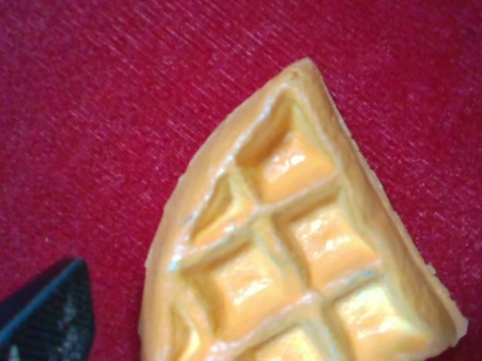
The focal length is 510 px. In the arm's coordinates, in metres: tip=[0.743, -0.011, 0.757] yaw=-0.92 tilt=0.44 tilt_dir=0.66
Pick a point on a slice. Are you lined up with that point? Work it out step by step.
Slice: at (283, 258)
Spot straight below the gripper: (291, 291)
Gap right in the image ≈ -0.001 m
Gap up in the image ≈ 0.008 m
Image right, in the arm's axes = (cos(yaw), sin(yaw)) = (cos(-0.92), sin(-0.92)) = (0.606, -0.796)
Image up, in the arm's axes = (-sin(yaw), cos(yaw)) = (0.796, 0.606)
Move = gap right × image right + gap up × image up = -0.001 × (0.606, -0.796) + 0.008 × (0.796, 0.606) = (0.006, 0.006) m
Target = tip + move = (0.743, -0.011) + (0.006, 0.006) = (0.749, -0.005) m
Distance to move = √(0.006² + 0.006²) = 0.008 m
Lined up (within 0.02 m)? 0.008 < 0.02, so yes
